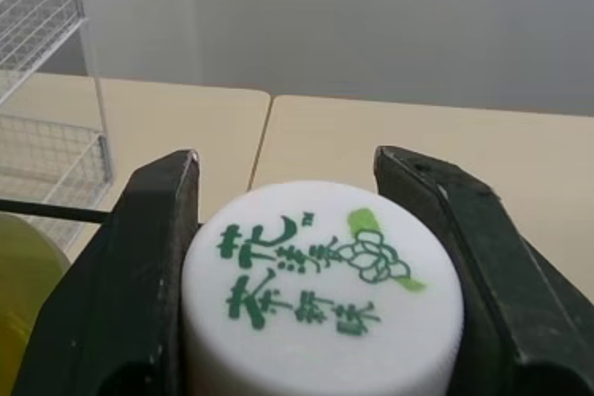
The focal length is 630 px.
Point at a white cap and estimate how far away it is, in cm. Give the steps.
Location: (322, 297)
Edge pixels: (186, 335), (460, 335)
Apparent size = 460 - 186 = 274 px
Actual size ≈ 2.8 cm
Distance = focal length * actual size / apparent size = 630 * 2.8 / 274 = 6.4 cm
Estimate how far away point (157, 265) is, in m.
0.065
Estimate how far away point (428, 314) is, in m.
0.064
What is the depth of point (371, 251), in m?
0.070
